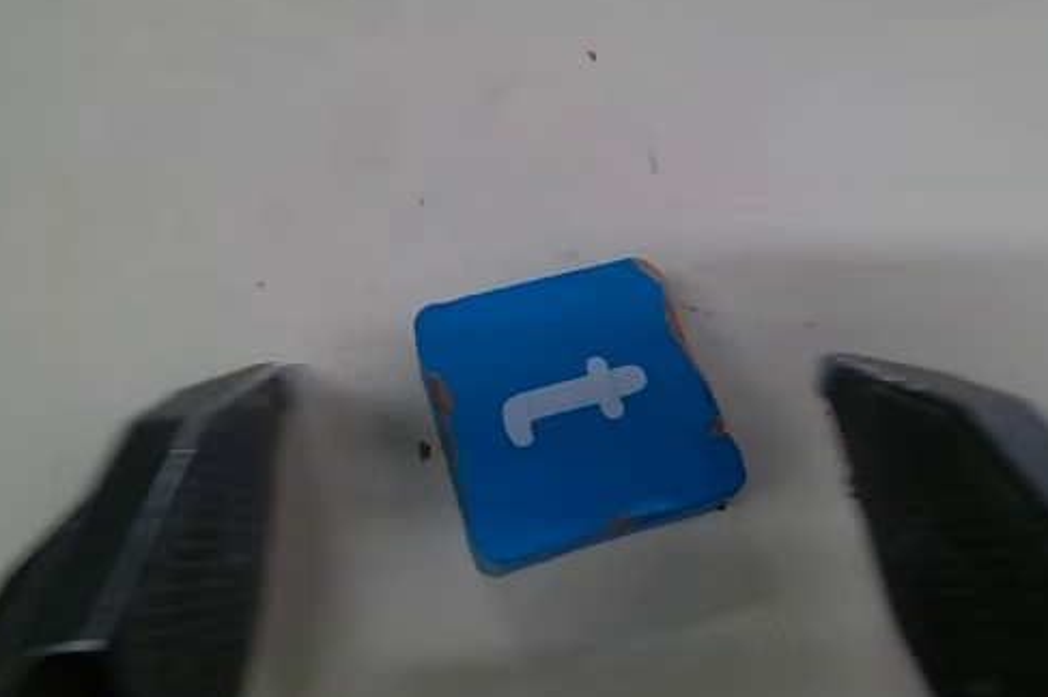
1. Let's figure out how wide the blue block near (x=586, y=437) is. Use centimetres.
3.2 cm
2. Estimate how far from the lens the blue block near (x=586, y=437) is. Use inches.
3.8 in
